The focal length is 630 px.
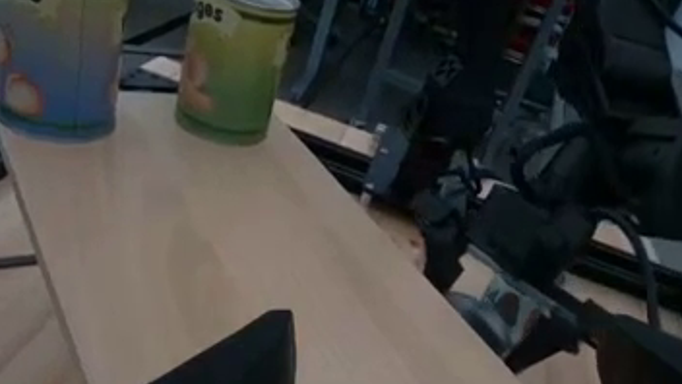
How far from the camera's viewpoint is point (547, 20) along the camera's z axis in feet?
9.339

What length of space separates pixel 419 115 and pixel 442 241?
25.6 cm

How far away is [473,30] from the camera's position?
0.636 m

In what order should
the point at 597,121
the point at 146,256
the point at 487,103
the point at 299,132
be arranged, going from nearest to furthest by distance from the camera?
1. the point at 146,256
2. the point at 597,121
3. the point at 487,103
4. the point at 299,132

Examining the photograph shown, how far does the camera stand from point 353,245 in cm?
37.9

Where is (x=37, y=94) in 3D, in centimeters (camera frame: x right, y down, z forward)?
(-16.7, -5.4, 37.1)

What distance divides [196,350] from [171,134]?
0.659 feet

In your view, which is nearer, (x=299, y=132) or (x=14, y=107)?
(x=14, y=107)

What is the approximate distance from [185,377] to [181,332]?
20.6cm

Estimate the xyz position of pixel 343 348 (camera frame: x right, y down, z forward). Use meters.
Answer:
(0.002, 0.074, 0.295)

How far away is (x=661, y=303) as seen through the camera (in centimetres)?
73.4

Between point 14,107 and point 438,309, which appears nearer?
point 438,309

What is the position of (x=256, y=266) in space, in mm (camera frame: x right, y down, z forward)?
(-43, 39, 333)

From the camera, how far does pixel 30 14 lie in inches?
13.74

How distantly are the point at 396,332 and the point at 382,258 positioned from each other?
0.218 ft

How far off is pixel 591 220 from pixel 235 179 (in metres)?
0.238

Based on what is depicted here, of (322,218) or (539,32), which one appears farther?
(539,32)

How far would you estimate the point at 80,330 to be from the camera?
0.857ft

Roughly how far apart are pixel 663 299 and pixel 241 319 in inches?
24.88

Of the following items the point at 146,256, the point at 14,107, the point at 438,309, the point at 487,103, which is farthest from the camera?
the point at 487,103

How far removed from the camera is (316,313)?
313 millimetres

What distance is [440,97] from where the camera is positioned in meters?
0.664

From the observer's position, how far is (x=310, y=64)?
3.359 metres
